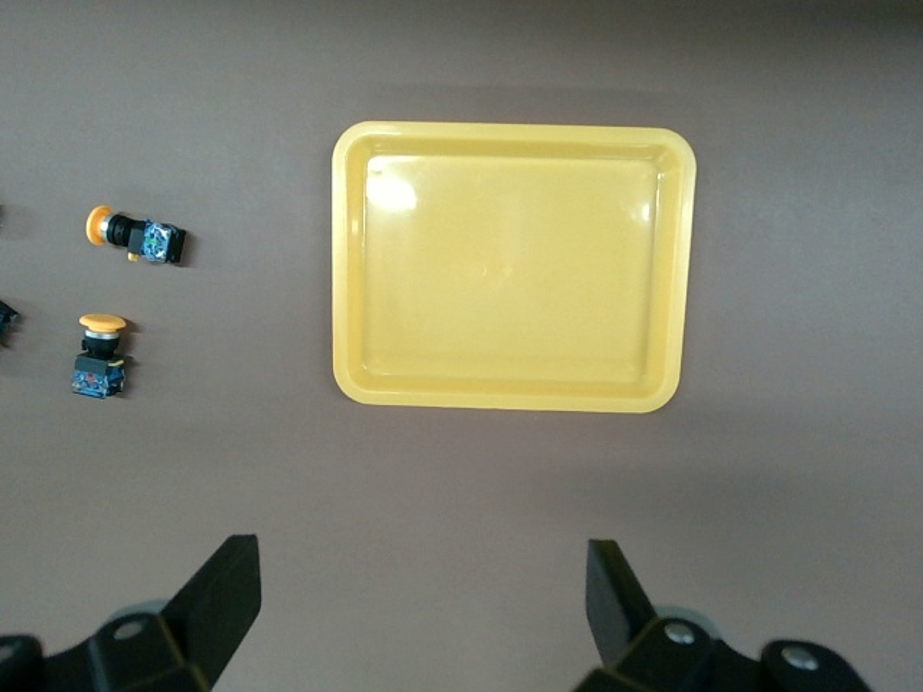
Input: To move the yellow buttons at 139,235 farther from the middle of the picture, which way would it have to go, right or left?
Output: left
Input: If the image centre were the origin and the x-axis pointed left, would the yellow buttons at 139,235's x value be positive or negative?
Output: positive
